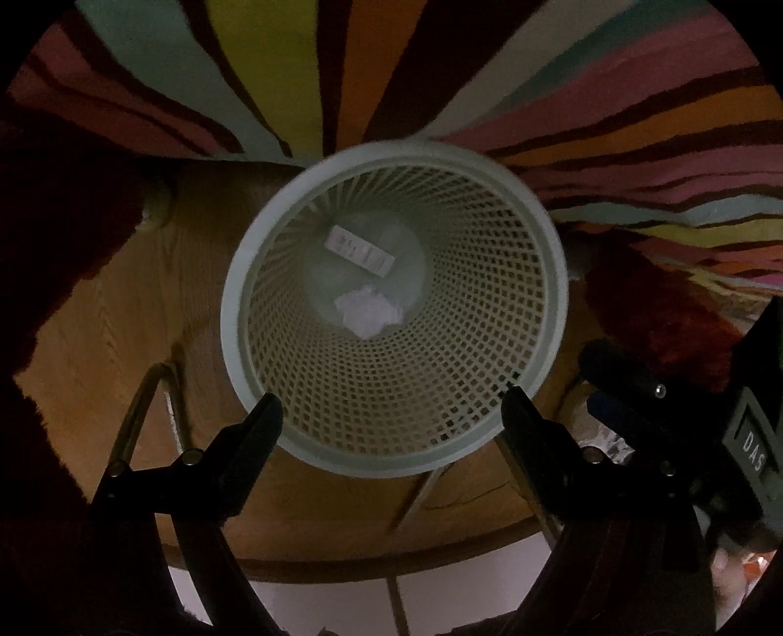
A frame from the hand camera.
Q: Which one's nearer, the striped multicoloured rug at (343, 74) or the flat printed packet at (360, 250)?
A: Closer: the striped multicoloured rug
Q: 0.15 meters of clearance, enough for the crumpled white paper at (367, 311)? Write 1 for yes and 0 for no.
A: 1
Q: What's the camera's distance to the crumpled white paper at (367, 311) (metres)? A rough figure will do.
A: The camera is 0.37 meters from the crumpled white paper at (367, 311).
